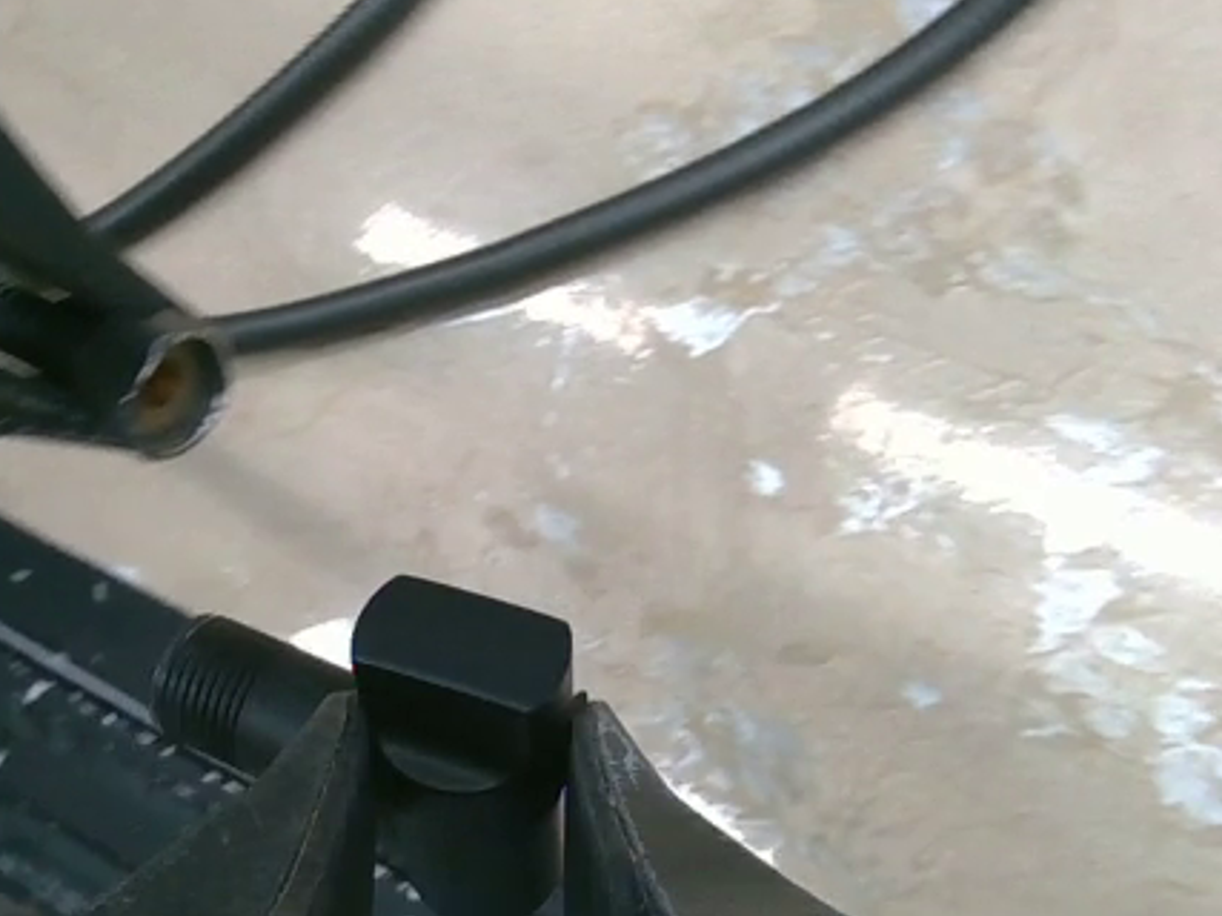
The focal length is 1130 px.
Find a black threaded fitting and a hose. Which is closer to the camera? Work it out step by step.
Black threaded fitting: pixel (236, 694), depth ≈ 15.6 cm
Hose: pixel (476, 279), depth ≈ 32.8 cm
Comparison: 15.6 < 32.8
Closer: black threaded fitting
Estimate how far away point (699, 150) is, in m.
0.316
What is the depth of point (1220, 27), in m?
0.278
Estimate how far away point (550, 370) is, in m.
0.326
